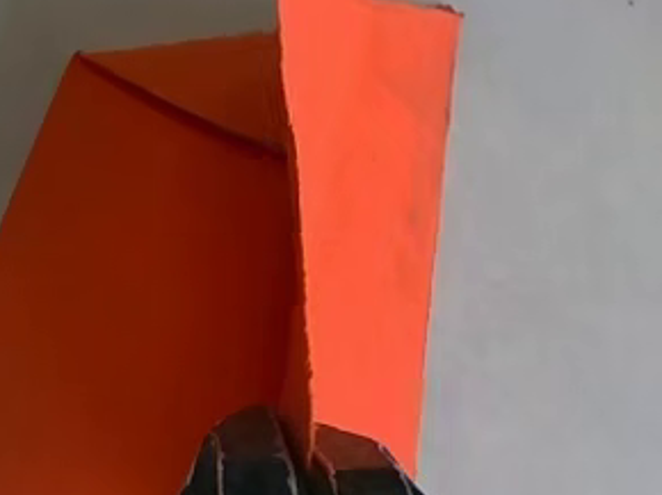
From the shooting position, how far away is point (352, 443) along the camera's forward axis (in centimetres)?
8.5

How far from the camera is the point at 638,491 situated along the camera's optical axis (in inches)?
7.62

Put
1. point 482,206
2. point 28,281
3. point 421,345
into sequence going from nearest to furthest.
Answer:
1. point 28,281
2. point 421,345
3. point 482,206

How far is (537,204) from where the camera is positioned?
21.3cm

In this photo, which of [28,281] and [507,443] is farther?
[507,443]

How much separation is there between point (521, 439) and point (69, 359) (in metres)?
0.095

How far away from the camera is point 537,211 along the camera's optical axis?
21.2cm

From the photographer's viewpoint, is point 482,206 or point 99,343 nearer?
point 99,343

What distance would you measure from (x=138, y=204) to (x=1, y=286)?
2.4 centimetres

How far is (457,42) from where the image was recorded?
21.5 cm

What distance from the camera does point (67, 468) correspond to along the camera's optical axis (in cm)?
10.7

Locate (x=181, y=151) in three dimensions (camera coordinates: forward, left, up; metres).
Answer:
(0.134, 0.022, 0.014)

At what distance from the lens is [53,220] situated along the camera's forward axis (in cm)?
12.2

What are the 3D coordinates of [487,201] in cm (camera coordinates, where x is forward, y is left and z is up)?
(19.8, -3.3, 0.9)

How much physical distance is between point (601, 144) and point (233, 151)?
13.8 cm

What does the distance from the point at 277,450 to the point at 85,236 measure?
0.053 m

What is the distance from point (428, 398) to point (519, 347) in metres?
0.035

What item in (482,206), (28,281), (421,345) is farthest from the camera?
(482,206)

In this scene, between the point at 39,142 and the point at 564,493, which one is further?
the point at 564,493

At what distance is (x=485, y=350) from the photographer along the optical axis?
0.177 metres

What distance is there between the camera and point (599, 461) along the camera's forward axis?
0.188 meters

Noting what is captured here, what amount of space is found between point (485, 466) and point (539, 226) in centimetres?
6.7

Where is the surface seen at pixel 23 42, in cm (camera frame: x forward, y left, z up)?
(13.5, 4.7, 3.1)
